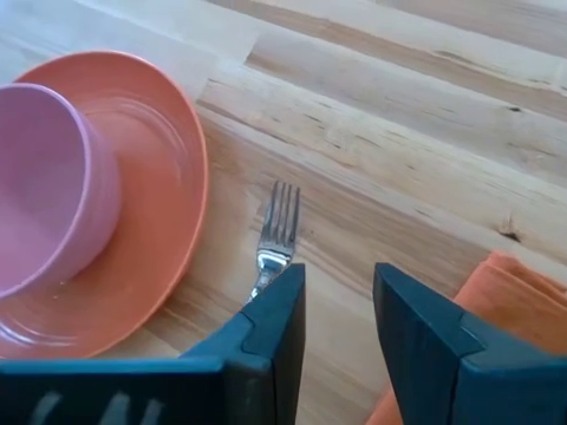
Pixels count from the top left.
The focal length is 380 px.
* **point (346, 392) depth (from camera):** 0.26 m.
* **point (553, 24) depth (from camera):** 0.27 m.
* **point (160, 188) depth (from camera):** 0.32 m.
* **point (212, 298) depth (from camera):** 0.30 m.
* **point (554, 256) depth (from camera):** 0.24 m.
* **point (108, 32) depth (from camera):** 0.38 m.
